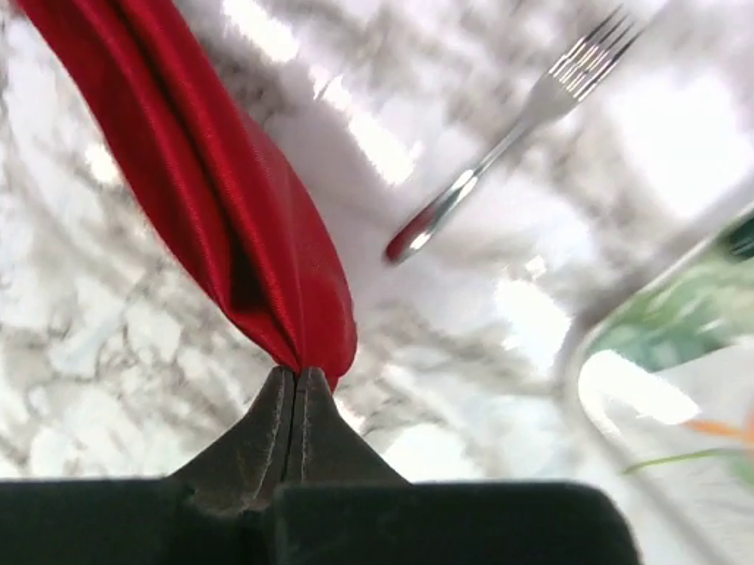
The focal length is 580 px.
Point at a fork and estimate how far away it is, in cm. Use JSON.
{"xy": [584, 66], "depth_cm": 29.5}
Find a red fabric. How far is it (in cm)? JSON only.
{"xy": [217, 188], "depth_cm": 14.2}
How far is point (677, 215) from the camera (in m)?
0.29
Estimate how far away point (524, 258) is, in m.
0.31
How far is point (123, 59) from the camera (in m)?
0.13
